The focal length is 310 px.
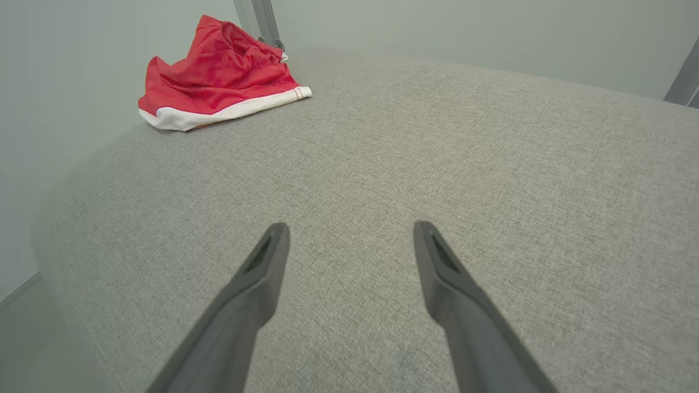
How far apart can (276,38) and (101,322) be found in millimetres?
973

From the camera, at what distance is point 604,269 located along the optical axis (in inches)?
6.73

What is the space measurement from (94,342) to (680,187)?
42.4 cm

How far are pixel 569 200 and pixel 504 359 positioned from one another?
187 mm

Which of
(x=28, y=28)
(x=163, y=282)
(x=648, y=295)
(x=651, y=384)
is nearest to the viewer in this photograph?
(x=651, y=384)

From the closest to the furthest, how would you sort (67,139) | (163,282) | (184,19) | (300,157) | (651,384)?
(651,384) → (163,282) → (300,157) → (67,139) → (184,19)

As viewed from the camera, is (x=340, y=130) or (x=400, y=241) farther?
(x=340, y=130)

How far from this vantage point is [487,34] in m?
0.634

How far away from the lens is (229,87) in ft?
1.250

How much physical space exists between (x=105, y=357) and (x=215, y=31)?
34.0cm

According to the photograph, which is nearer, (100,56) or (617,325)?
(617,325)

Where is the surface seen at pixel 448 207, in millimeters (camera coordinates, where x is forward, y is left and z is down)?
(218, -68, 8)

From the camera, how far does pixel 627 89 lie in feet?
1.785

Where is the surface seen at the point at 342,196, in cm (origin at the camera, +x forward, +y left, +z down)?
(24.1, 0.5, 0.0)

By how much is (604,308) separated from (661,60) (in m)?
0.571

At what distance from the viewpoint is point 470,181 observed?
0.761ft

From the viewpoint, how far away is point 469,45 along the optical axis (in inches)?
26.28

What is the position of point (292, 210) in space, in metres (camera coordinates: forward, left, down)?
(0.239, 0.043, 0.011)

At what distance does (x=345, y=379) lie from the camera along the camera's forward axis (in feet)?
0.513

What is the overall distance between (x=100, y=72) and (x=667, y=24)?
101.0 cm

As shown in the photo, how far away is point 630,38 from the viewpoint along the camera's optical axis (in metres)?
0.505

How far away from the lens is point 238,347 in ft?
0.217

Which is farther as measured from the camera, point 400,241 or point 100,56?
point 100,56
